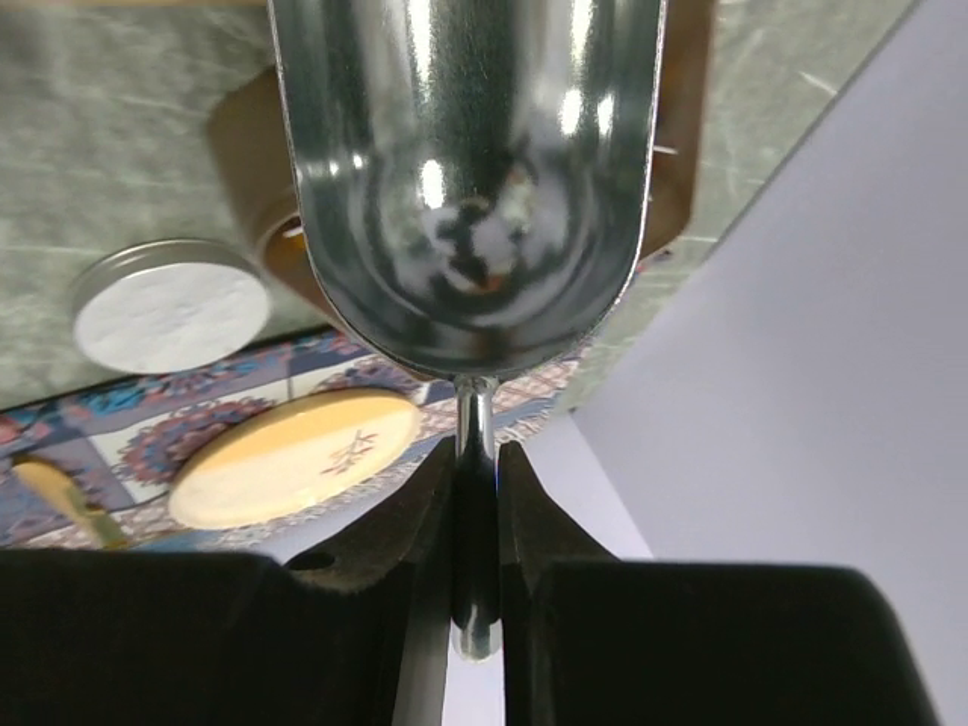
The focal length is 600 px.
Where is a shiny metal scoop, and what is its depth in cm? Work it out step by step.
Location: (472, 135)
Edge pixels: (312, 259), (636, 259)
Apparent span = 636 - 312 = 324 px
Actual span: about 6.7 cm
Depth = focal length * actual span / apparent span = 600 * 6.7 / 324 = 12.4 cm
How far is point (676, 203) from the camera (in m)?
0.322
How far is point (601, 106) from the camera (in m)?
0.112
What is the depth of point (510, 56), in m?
0.107
